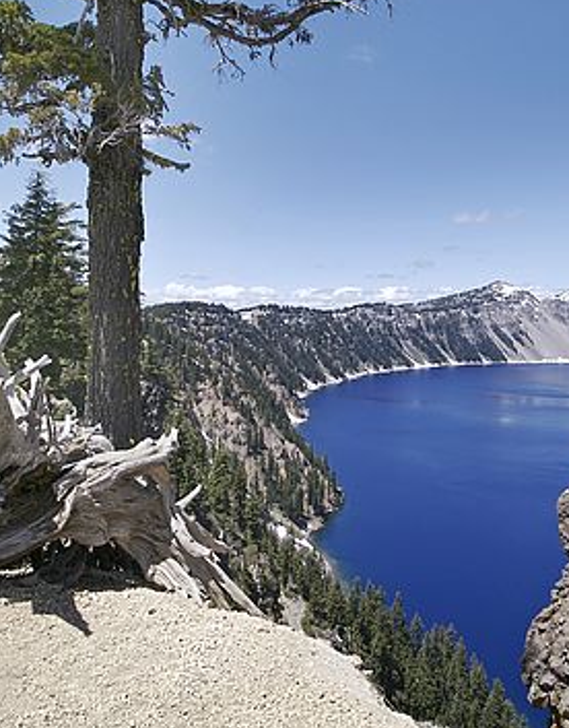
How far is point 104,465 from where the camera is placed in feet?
17.4

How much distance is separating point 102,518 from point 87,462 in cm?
48

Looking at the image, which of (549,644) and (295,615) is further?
(295,615)

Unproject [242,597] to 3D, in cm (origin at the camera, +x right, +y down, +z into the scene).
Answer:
(-37, 220, 621)

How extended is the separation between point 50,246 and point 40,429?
21.1 meters

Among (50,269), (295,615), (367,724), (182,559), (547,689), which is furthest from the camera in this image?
(295,615)

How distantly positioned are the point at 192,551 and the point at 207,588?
1.11ft

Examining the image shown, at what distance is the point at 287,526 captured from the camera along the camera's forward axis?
76927 millimetres

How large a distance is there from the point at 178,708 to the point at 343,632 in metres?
44.9

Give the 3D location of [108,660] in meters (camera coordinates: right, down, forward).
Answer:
(-1.02, 1.73, 3.96)

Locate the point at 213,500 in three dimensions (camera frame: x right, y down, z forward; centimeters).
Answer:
(-553, 1075, 5196)

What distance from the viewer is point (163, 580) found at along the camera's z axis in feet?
17.2

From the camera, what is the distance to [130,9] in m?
6.39

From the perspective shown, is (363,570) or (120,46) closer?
(120,46)

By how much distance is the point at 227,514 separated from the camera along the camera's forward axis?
184ft

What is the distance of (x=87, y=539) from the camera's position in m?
5.03

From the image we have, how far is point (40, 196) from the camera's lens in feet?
81.4

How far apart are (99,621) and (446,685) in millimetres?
40893

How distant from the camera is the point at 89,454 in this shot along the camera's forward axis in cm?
551

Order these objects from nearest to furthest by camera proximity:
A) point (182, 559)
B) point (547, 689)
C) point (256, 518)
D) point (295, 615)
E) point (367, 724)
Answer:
point (367, 724), point (547, 689), point (182, 559), point (295, 615), point (256, 518)

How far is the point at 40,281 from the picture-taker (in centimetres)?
2395

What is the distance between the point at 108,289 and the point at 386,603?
58.2 metres

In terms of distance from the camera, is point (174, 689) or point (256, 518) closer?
point (174, 689)
